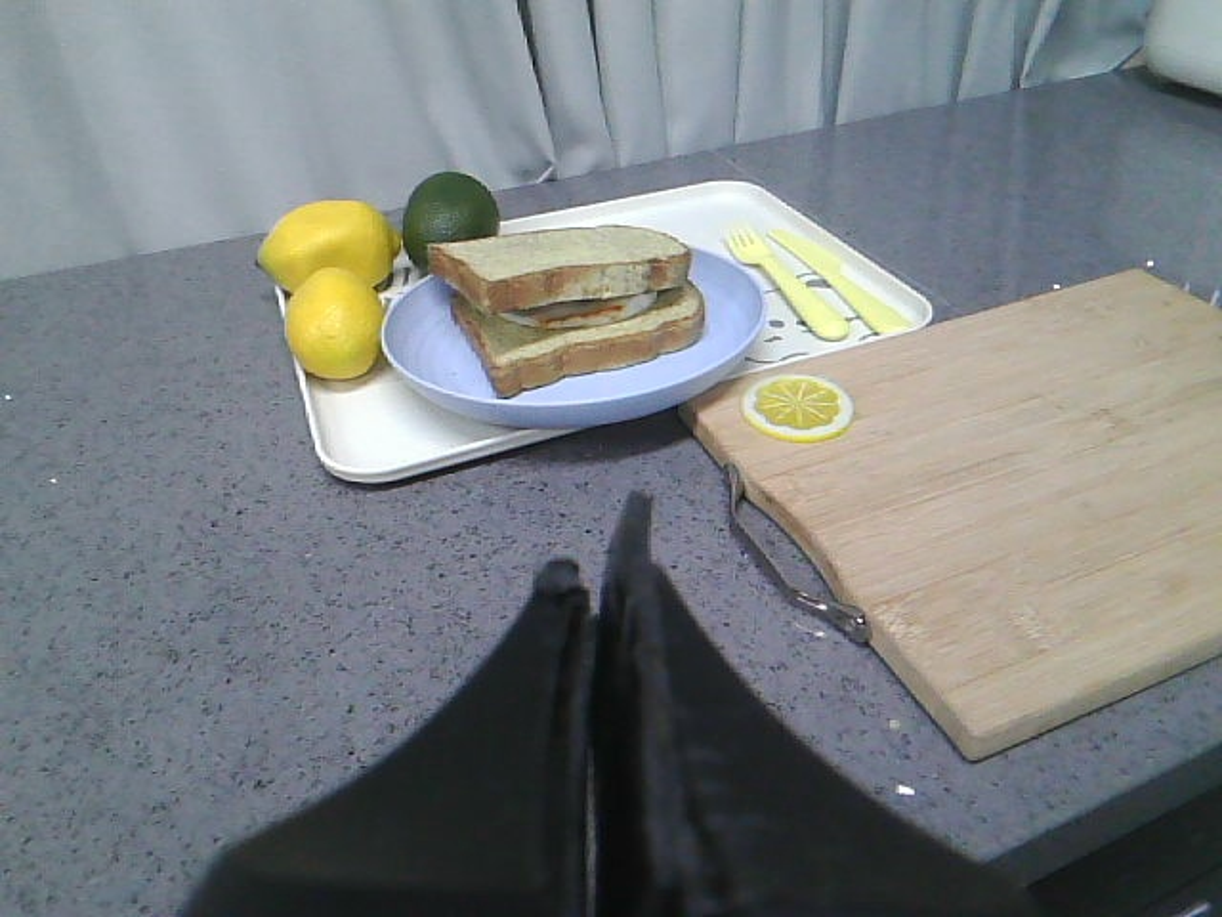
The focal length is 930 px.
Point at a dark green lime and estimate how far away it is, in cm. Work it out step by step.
Location: (453, 209)
Edge pixels: (402, 238), (490, 191)
Apparent size = √((490 - 402)² + (238 - 191)²) = 100 px
Physical size ≈ 6.8 cm
Depth = focal length × physical size / apparent size = 930 × 6.8 / 100 = 63.2 cm
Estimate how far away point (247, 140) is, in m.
0.71
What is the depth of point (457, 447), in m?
0.48
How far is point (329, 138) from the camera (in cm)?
73.5
